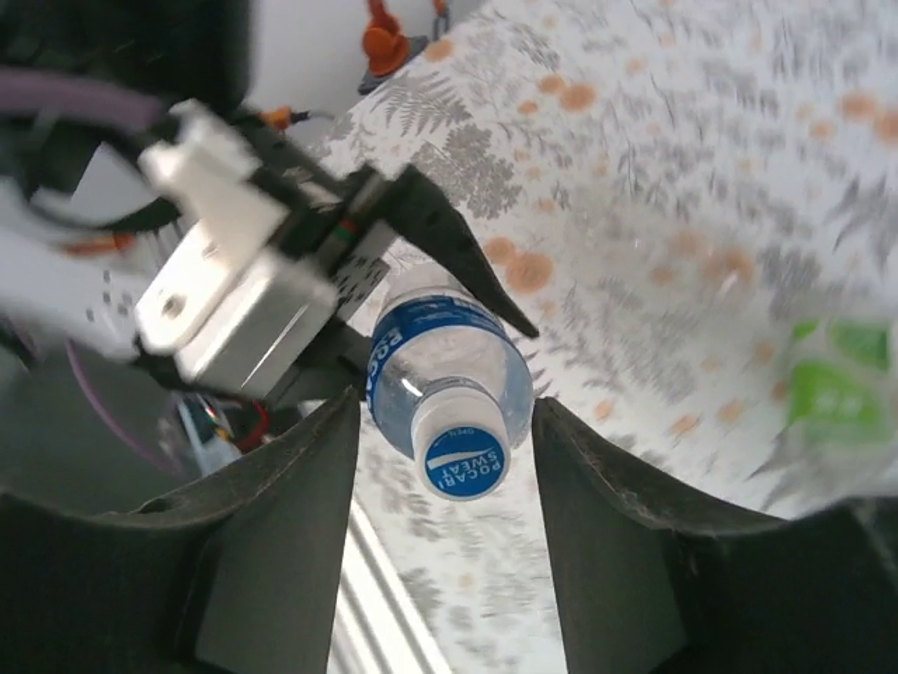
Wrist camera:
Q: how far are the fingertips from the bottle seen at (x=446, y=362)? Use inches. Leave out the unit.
2.0
